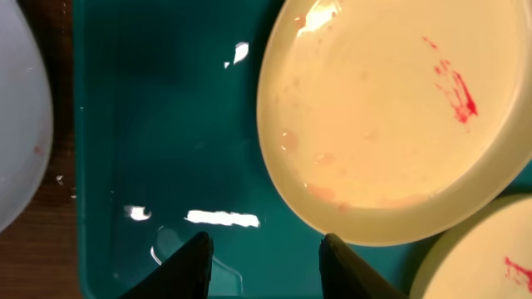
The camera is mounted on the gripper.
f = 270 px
Prompt: Compute the lateral displacement of the plate at column 27, row 120 from the center of the fingertips.
1) left 11.6cm
2) right 11.6cm
Response: 1) left 11.6cm

Prompt: For the fingertips to meet the tray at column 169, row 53, what sideways, vertical and forward/back shift is required?
1) left 4.8cm, up 5.7cm and forward 7.1cm
2) right 4.8cm, down 5.7cm and forward 7.1cm
3) right 4.8cm, up 5.7cm and forward 7.1cm
4) left 4.8cm, down 5.7cm and forward 7.1cm
Response: 1) left 4.8cm, up 5.7cm and forward 7.1cm

Prompt: After a 3cm push forward along its pointing axis, is the end effector still shy of the plate at column 27, row 120?
1) No
2) Yes
Response: 2) Yes

Prompt: Based on the hand-eye camera, up or down to aim at the plate at column 27, row 120?
1) up
2) down
Response: 1) up

